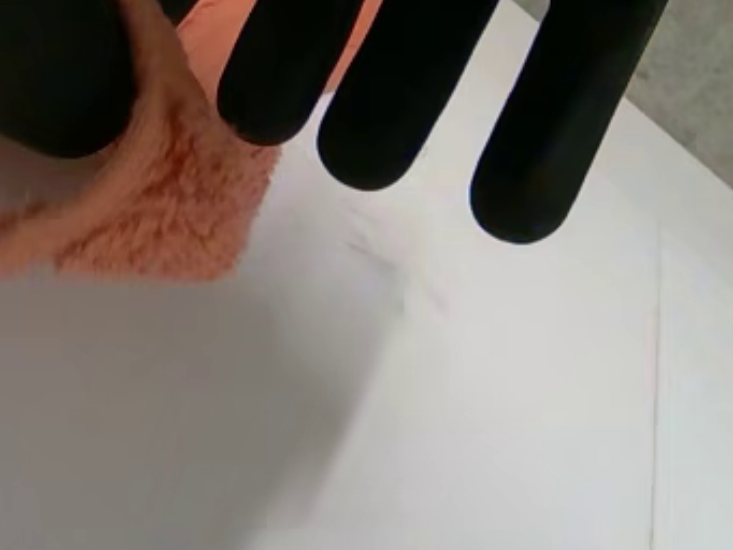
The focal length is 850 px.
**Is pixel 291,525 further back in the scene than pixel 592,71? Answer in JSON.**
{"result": true}

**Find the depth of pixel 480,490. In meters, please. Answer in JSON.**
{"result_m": 0.221}

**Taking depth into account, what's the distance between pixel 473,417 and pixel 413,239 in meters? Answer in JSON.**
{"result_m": 0.065}

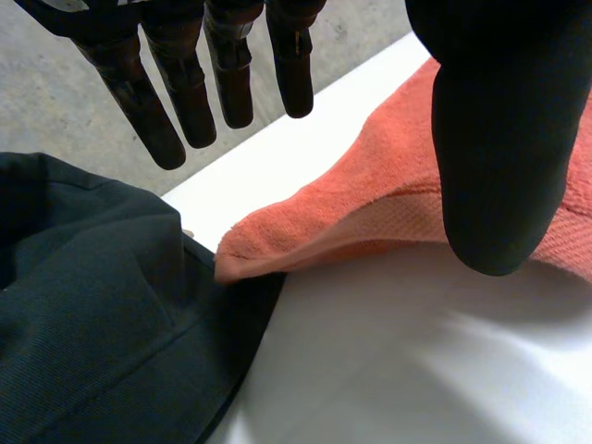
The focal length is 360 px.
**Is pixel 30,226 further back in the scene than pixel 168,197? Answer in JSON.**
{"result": false}

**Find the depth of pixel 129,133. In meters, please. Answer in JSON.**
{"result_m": 0.575}

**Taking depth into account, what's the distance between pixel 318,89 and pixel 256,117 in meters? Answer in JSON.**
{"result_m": 0.138}

